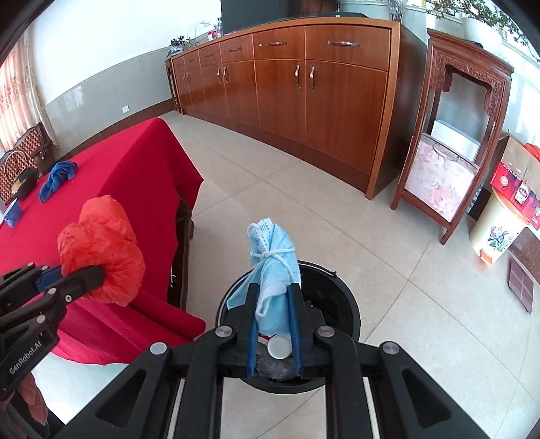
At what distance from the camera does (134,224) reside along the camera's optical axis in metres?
0.326

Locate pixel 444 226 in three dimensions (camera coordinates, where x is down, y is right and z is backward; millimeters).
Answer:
(12, 690, -640)

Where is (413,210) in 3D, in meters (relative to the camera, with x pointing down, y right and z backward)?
(-0.053, 0.660, -0.829)

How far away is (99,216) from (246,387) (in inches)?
20.25

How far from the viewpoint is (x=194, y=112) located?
1944 millimetres

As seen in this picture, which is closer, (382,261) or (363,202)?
(382,261)

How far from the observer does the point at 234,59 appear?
3.463 feet

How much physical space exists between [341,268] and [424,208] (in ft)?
1.474

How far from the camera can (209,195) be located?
97.3 centimetres

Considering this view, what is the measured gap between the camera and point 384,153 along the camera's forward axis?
73.0 cm

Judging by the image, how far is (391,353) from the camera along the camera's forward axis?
58 mm

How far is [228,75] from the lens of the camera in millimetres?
1202

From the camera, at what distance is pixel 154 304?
27.5cm

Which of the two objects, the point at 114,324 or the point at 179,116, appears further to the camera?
the point at 179,116

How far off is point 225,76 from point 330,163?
0.969 meters

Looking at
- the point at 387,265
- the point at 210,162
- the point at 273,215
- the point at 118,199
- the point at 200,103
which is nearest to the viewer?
the point at 118,199

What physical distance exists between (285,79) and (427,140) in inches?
27.67

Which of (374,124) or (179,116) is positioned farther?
(179,116)

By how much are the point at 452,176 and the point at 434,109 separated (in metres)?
0.356

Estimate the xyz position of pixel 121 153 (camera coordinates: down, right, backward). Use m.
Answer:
(-0.140, -0.303, -0.347)

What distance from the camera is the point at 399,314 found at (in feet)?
1.690

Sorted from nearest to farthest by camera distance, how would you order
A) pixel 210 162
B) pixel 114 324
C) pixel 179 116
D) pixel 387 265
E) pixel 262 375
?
pixel 114 324 → pixel 262 375 → pixel 387 265 → pixel 210 162 → pixel 179 116

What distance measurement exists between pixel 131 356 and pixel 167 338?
22.0 cm
